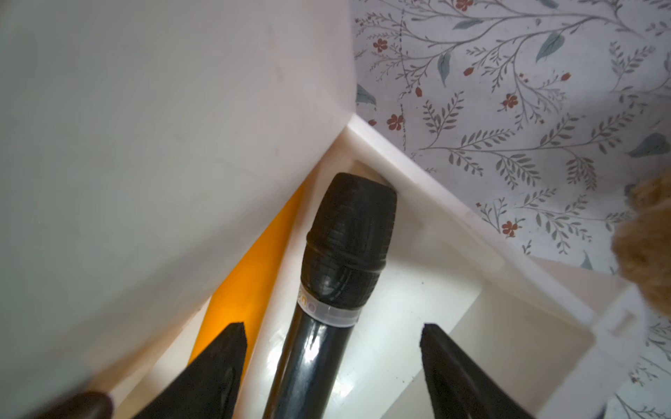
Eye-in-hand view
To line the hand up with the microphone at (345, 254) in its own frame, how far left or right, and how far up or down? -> Shift 5mm right and 20mm up.
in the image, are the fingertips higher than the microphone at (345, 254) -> No.
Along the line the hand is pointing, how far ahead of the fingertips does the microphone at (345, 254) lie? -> Roughly 26mm ahead of the tips.
